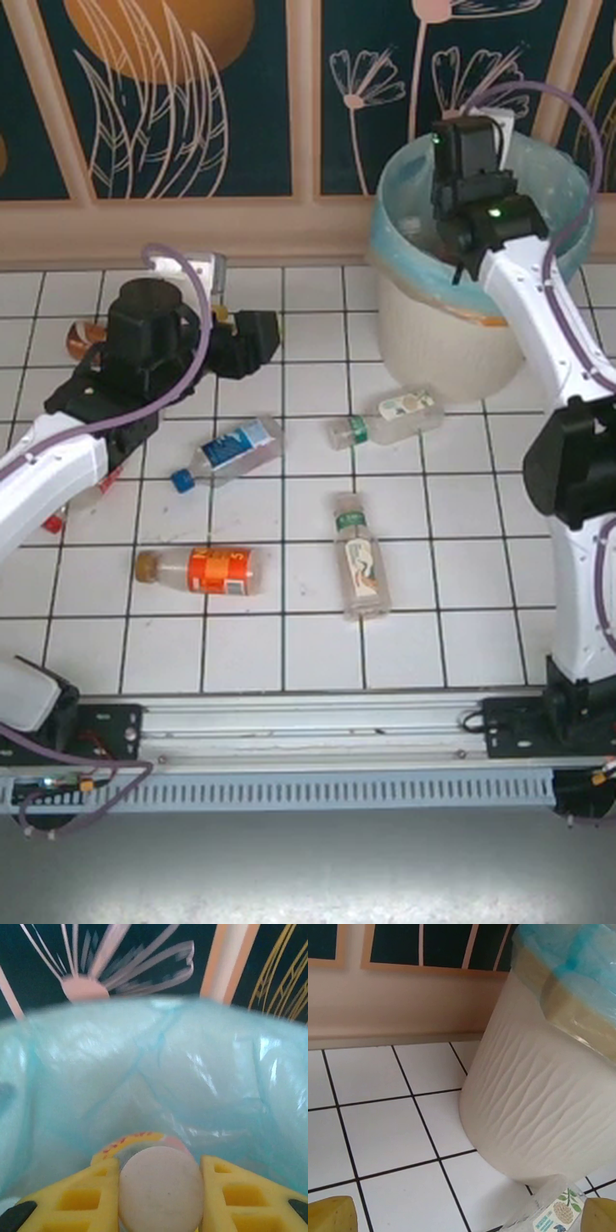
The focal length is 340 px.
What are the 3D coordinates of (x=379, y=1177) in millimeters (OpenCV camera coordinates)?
(-92, 111, 370)

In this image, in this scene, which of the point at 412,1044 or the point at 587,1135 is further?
the point at 412,1044

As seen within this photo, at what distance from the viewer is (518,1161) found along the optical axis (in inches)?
15.52

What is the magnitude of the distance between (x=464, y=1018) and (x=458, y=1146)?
0.844 feet

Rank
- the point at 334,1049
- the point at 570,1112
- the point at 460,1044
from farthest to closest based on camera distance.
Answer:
the point at 460,1044, the point at 334,1049, the point at 570,1112

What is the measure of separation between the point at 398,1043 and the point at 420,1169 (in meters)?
0.214

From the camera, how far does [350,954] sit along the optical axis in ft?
1.392

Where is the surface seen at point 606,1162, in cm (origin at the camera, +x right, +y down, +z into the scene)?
(16.8, 9.9, 38.3)

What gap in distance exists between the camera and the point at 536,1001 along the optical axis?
28.5 cm

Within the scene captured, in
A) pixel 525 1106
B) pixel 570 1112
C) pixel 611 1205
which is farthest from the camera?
pixel 525 1106

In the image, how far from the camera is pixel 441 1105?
46.8 cm

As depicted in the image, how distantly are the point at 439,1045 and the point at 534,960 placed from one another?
11.66 inches

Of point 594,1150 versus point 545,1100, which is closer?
point 545,1100

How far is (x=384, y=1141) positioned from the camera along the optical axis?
402 mm

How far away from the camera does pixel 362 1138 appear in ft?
1.297

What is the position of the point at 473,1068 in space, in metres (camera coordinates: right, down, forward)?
(0.015, -0.012, 0.430)

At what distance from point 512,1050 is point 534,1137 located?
9.7cm

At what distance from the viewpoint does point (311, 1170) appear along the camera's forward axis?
351mm

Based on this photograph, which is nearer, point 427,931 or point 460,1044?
point 427,931

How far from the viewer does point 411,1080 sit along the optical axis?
0.481 m

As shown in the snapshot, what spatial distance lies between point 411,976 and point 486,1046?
0.179m

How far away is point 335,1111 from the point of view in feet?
1.335

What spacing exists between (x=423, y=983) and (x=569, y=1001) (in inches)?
11.88
